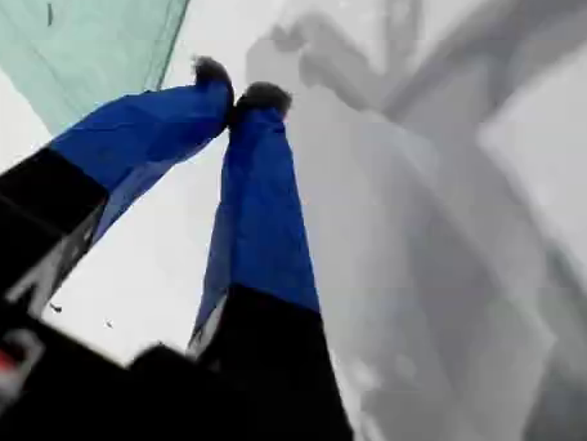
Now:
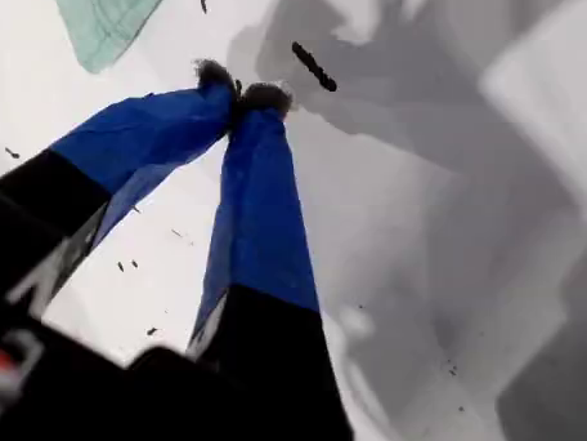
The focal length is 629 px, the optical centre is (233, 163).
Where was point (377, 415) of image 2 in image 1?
out of view
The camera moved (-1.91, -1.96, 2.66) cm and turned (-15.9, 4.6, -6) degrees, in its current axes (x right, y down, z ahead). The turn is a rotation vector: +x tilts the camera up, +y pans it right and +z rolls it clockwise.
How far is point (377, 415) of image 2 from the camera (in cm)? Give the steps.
In image 1: out of view, so can't triangulate
Depth by eye ≈ 18.8 cm
